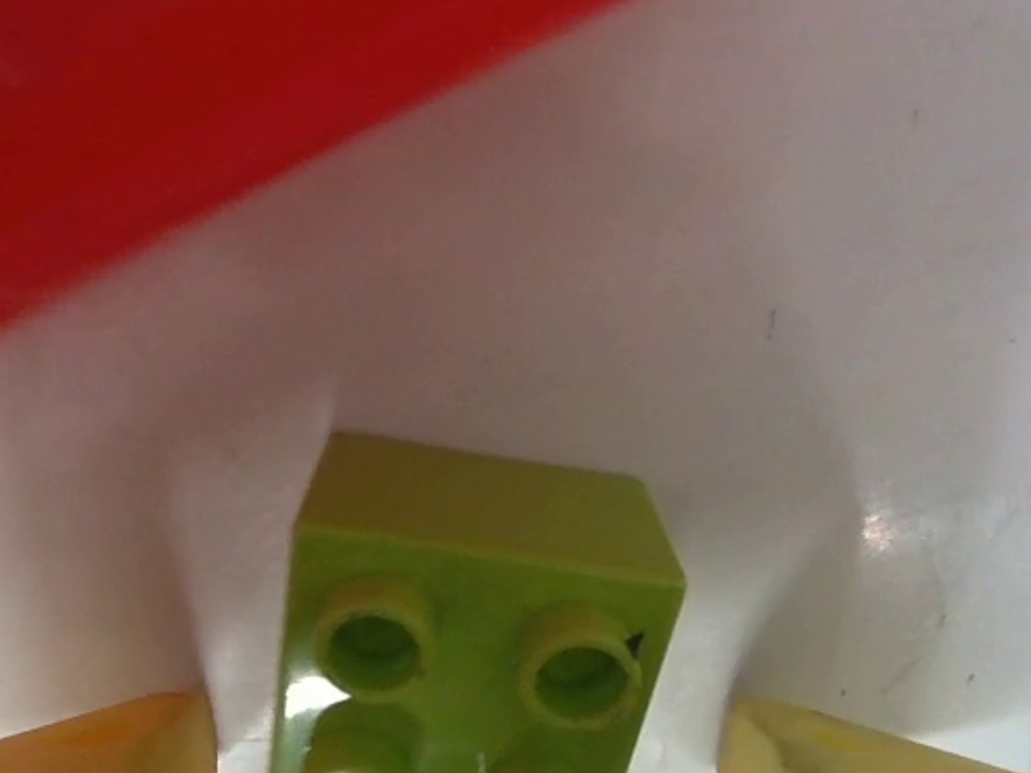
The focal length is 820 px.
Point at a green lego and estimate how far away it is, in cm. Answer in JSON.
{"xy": [486, 604], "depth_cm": 6.7}
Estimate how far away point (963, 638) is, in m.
0.087
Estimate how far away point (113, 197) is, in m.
0.070
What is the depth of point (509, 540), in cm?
6.7
